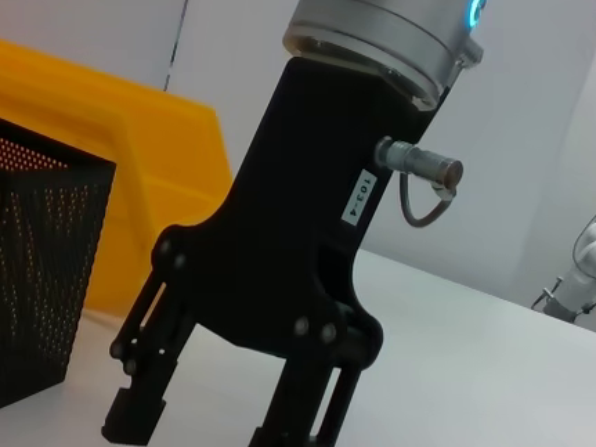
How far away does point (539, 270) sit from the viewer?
256.6cm

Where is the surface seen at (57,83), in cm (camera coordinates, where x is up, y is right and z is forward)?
(10.0, -17.3, 60.3)

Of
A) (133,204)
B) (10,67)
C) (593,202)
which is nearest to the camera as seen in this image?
(133,204)

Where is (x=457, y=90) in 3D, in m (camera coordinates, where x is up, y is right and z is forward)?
(0.130, 0.155, 0.831)

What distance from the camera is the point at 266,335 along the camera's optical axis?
0.260 m

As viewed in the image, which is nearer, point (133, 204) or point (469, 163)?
point (133, 204)

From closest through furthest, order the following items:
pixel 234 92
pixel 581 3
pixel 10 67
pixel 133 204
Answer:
pixel 133 204, pixel 10 67, pixel 581 3, pixel 234 92

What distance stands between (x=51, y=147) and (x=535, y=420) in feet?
1.100

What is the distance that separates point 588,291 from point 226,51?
55.49 inches

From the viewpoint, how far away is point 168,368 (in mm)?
288

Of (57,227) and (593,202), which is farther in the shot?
(593,202)

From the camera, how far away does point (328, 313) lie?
0.836 feet

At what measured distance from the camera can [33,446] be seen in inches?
13.50

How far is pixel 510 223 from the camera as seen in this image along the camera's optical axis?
839mm

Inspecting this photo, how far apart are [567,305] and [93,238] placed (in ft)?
6.156

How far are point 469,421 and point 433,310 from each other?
0.208 metres

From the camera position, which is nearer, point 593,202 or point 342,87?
point 342,87

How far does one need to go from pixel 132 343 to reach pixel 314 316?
7.0cm

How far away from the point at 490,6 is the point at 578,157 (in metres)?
1.782

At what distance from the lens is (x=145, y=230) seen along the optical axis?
1.517ft

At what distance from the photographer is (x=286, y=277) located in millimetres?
260

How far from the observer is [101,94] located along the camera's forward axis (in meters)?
0.595

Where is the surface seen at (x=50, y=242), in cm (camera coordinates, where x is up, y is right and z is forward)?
(-0.8, -10.4, 35.1)
